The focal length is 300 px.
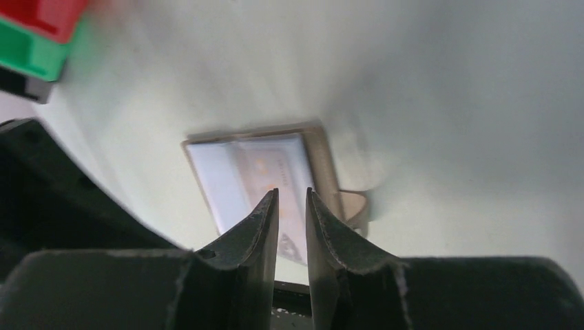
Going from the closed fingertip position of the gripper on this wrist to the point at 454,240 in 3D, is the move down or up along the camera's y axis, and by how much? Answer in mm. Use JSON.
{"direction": "down", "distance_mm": 21}

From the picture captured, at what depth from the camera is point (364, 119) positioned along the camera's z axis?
0.15 m

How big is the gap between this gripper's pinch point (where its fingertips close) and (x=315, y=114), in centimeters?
5.2

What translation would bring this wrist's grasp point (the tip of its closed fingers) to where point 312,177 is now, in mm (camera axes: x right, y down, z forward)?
(12, -10, 31)

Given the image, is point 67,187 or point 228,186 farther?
point 228,186

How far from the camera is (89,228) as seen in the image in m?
0.15

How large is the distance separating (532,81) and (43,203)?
0.22 metres

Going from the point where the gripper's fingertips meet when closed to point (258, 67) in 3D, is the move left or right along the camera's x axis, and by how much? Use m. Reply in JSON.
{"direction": "left", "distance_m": 0.021}

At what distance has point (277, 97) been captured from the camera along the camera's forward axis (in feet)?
0.60

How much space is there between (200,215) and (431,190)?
25.5cm

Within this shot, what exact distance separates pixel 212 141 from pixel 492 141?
0.627 feet

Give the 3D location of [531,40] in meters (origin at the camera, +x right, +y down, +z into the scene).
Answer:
(0.081, -0.042, 0.100)

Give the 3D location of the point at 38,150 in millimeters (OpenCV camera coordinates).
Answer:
(-128, -7, 147)

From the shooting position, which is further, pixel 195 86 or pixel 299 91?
pixel 195 86

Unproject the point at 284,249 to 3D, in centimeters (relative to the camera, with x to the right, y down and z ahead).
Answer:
(-0.7, 6.4, 22.5)

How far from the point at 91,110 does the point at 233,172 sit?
31.4 centimetres

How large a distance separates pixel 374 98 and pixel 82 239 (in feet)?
0.56

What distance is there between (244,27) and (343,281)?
0.17 m

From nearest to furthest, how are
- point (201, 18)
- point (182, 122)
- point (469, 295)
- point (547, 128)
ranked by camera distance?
point (469, 295) → point (547, 128) → point (201, 18) → point (182, 122)

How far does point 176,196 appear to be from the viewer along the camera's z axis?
34.9cm

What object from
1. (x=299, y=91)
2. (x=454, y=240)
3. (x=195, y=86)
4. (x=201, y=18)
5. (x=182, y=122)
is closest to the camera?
(x=454, y=240)

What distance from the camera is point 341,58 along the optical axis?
0.15 metres

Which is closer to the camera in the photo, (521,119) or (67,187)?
(521,119)

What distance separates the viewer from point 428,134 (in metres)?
0.13

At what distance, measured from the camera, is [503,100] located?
11.2 cm

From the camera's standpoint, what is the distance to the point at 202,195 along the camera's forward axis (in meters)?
0.30

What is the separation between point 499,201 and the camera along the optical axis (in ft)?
0.41
